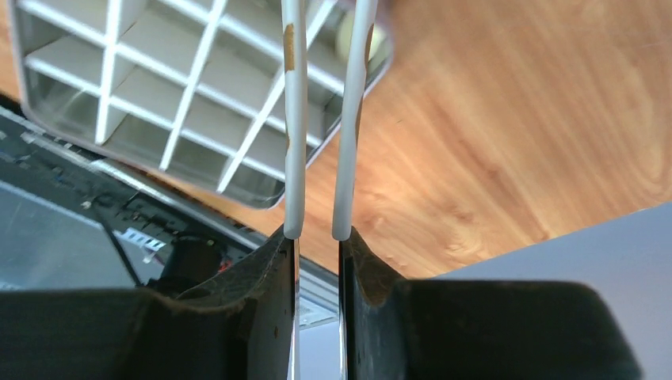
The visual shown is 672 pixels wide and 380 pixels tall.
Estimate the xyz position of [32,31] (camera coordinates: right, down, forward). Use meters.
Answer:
(-0.172, -0.090, 0.194)

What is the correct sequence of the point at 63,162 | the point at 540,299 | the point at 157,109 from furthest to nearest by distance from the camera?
the point at 63,162, the point at 157,109, the point at 540,299

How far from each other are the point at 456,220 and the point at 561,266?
160 millimetres

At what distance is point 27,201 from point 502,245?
1.862 ft

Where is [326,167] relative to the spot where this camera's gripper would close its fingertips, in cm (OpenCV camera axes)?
(0.0, -3.8, 17.8)

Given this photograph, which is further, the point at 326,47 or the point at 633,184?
the point at 633,184

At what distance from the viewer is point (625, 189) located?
32.5cm

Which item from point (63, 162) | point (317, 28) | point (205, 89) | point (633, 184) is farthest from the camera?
point (63, 162)

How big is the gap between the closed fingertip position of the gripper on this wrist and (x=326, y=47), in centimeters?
12.5

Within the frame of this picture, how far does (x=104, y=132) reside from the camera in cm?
23.7

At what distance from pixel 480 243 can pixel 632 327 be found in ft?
0.53

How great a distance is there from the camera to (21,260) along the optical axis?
0.52m

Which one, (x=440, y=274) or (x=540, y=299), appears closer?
(x=540, y=299)

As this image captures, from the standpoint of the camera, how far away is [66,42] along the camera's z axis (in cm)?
21.9

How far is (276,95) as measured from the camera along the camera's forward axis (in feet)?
0.68

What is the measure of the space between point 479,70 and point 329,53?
11.1 cm

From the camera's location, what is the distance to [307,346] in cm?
65.5

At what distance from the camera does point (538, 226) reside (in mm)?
377

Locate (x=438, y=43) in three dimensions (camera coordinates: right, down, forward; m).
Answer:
(0.072, -0.098, 0.229)

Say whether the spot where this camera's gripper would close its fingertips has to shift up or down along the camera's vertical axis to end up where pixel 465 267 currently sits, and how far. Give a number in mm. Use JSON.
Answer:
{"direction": "down", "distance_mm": 88}

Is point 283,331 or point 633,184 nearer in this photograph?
point 283,331

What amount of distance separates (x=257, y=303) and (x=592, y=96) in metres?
0.29

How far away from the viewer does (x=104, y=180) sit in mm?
363

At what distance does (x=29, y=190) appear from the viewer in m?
0.38

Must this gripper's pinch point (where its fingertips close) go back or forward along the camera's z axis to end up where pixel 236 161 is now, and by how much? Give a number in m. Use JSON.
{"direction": "forward", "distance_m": 0.100}

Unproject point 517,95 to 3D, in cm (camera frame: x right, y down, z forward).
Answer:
(14.0, -7.0, 25.6)

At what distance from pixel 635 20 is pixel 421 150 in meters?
0.16
